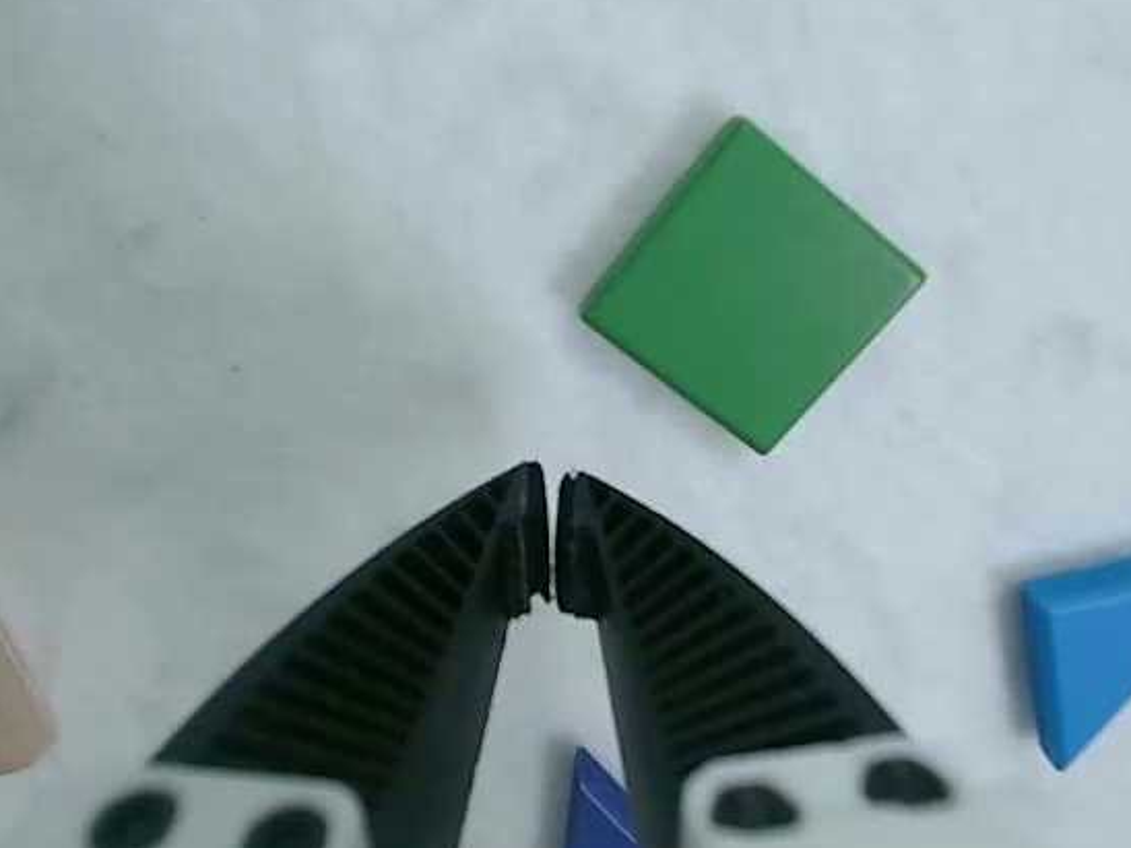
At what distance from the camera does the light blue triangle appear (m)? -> 0.155
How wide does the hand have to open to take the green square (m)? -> 0.037
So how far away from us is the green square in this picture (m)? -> 0.136
